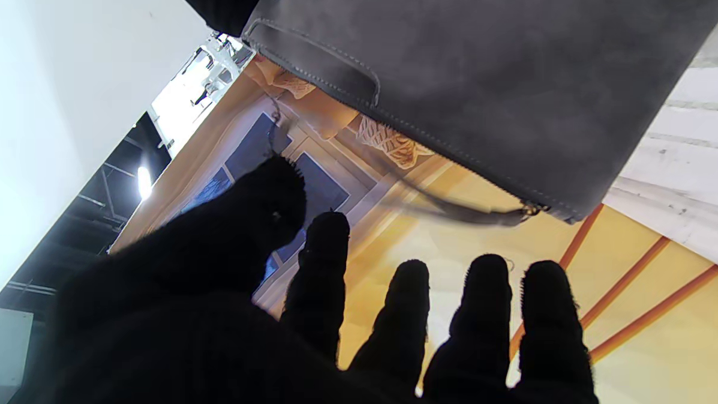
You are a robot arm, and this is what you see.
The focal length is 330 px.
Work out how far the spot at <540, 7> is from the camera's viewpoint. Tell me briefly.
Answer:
Looks like 6.8 in.
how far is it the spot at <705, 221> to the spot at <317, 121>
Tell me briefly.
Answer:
That's roughly 30.6 in.
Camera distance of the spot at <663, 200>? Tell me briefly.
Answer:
The spot at <663, 200> sits about 15.5 in away.
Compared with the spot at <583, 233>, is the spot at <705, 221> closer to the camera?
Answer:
yes
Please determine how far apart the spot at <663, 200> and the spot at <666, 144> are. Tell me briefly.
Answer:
roughly 4.8 in
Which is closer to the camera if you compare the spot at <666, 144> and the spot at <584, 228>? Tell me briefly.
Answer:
The spot at <666, 144>, it seems.
